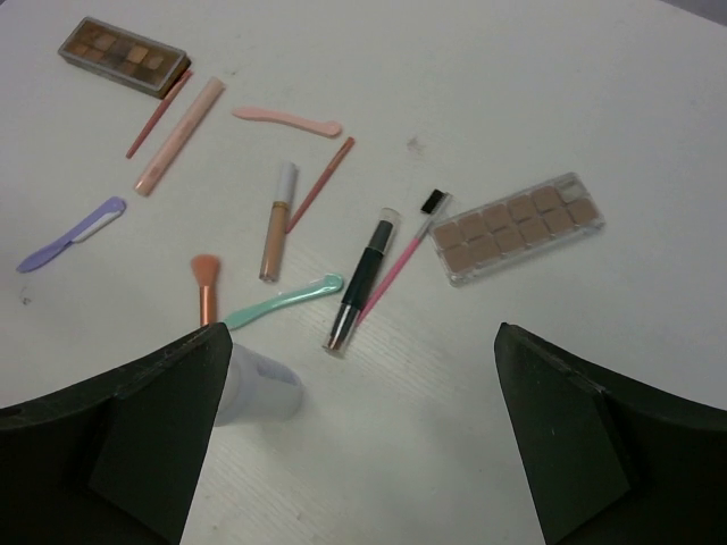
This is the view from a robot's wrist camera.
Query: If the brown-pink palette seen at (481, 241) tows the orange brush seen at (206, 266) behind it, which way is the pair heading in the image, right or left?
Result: Right
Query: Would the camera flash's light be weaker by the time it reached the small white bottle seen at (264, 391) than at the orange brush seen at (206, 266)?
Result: No
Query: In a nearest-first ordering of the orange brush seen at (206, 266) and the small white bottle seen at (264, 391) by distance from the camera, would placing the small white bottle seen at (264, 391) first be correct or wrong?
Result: Correct
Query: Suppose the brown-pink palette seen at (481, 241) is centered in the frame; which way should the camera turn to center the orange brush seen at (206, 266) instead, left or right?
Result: Left
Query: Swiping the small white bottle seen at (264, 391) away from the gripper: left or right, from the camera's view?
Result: Left
